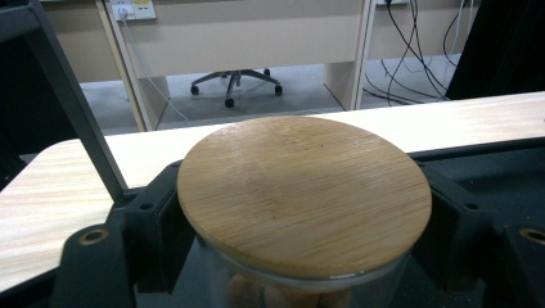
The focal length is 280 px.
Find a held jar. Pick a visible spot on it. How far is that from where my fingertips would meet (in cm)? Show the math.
Where the fingertips would meet: pixel (295, 172), depth ≈ 11.4 cm
Held jar: pixel (302, 193), depth ≈ 5.9 cm
Forward = object depth − fingertip depth = 5.9 − 11.4 = -5.5 cm
Right of the fingertips ≈ -0.3 cm
Down from the fingertips ≈ 0.1 cm
Distance = √(forward² + right² + down²) = √((-5.5)² + (-0.3)² + 0.1²) = 5.5 cm
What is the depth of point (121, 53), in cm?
132.0
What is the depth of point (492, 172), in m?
0.212
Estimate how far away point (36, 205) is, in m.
0.220
